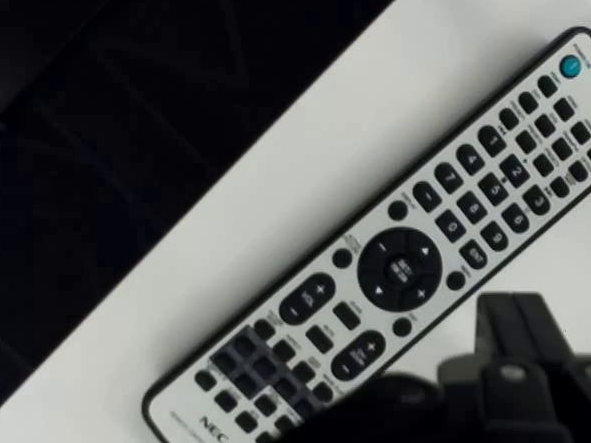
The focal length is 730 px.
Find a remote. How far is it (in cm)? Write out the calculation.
Pixel: (429, 210)
Edges: (359, 216), (445, 316)
Span in pixels = sqrt((445 - 359)^2 + (316 - 216)^2) = 132 px
Physical span ≈ 4.7 cm
Distance = focal length * physical span / span in pixels = 730 * 4.7 / 132 = 26.0 cm
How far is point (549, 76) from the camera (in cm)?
25.3
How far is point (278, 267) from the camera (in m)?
0.265
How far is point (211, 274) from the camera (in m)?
0.261
